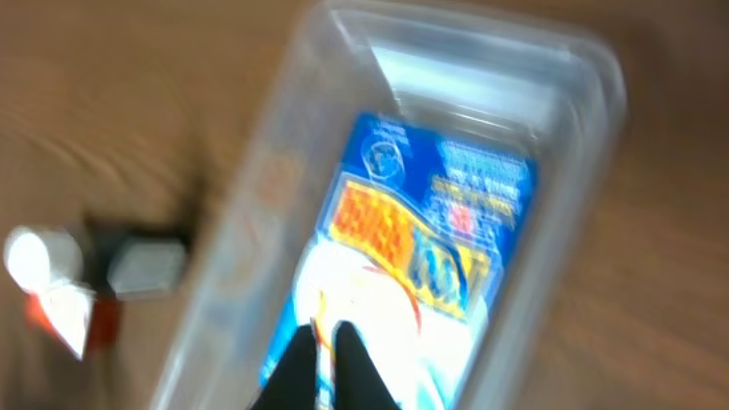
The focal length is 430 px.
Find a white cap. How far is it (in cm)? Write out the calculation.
Position in the image: (43, 254)
Edges: (43, 229), (43, 292)
Span in pixels = 292 - 229 = 63 px
True span ~ 3.3 cm
Depth = focal length * true span / span in pixels = 430 * 3.3 / 63 = 22.5 cm
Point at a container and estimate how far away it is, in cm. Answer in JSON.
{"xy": [507, 79], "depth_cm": 19.0}
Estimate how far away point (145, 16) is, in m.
0.371
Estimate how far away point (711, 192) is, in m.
0.211
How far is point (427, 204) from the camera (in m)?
0.219
